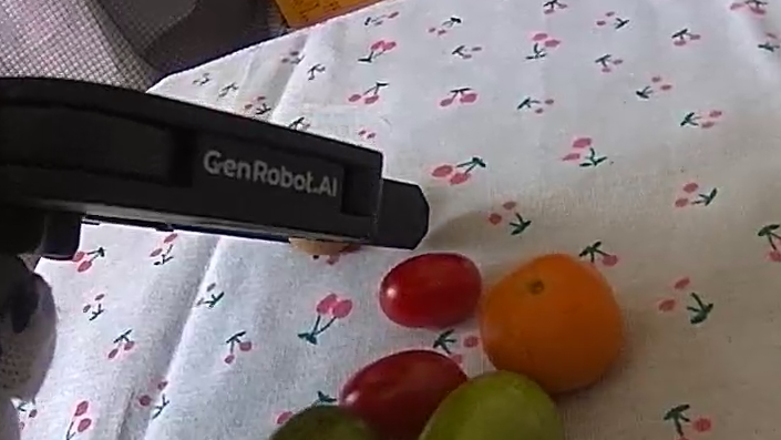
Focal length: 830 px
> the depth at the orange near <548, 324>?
It's roughly 17.9 centimeters from the lens.
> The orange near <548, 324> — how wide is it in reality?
Probably around 3.1 centimeters.
